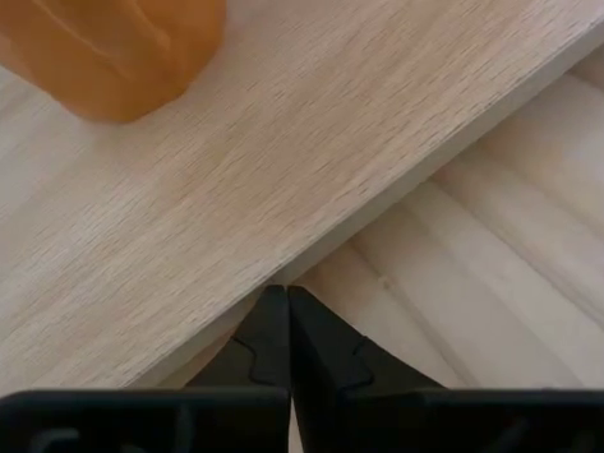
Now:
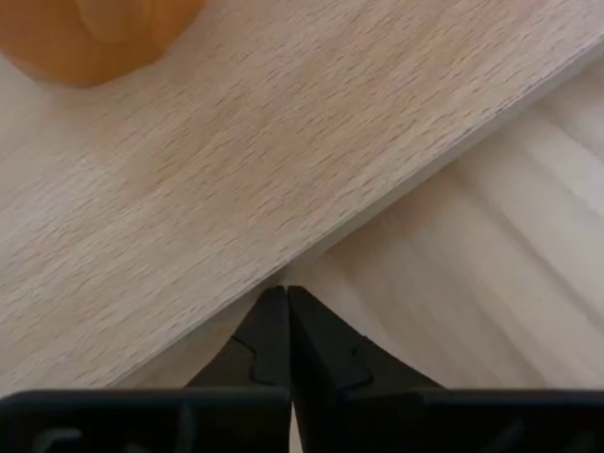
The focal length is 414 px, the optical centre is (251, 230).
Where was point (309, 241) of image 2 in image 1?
moved
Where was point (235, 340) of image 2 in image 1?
on the gripper
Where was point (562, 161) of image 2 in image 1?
[537, 313]
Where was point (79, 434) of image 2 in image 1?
on the gripper
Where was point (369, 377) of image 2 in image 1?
on the gripper
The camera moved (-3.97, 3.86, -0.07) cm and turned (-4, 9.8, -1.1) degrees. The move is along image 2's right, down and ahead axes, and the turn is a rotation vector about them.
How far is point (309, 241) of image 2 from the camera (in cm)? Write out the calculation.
Match in image 1: it moved, so can't triangulate
Depth ~ 11.5 cm
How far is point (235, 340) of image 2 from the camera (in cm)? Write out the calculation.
Match in image 1: it moves with the camera, so can't triangulate
Depth ~ 7.3 cm
